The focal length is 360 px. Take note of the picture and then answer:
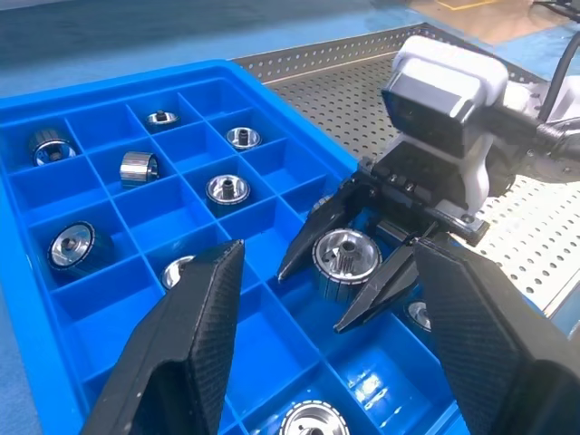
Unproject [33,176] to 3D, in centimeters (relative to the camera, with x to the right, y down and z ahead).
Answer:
(-18.6, -3.3, 25.2)

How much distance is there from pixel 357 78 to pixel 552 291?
35.9cm

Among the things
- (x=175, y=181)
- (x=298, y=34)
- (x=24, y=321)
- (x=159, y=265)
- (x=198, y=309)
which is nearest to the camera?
(x=198, y=309)

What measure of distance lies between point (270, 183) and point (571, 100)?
0.220 m

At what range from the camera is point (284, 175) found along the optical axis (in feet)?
1.074

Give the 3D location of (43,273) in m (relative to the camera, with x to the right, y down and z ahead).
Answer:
(-0.144, 0.030, 0.202)

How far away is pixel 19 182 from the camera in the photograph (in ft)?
0.806

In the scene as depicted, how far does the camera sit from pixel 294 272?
0.638 feet

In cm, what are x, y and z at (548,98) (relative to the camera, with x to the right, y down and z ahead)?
(15.3, -7.3, 20.7)

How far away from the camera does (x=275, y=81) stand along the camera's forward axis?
47.1 centimetres

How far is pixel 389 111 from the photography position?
17.6cm

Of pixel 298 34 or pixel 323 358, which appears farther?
pixel 298 34

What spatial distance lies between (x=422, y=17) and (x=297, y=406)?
78.3cm

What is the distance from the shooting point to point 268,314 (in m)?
0.221

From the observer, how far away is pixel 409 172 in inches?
7.53

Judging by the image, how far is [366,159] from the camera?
211mm

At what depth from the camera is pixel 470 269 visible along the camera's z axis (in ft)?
0.253

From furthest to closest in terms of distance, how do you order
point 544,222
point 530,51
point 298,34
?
1. point 530,51
2. point 298,34
3. point 544,222

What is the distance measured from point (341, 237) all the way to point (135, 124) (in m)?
0.228

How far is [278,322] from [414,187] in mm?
111

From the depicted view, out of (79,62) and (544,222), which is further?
(79,62)

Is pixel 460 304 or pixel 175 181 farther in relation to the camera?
pixel 175 181

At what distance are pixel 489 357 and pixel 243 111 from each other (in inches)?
12.20
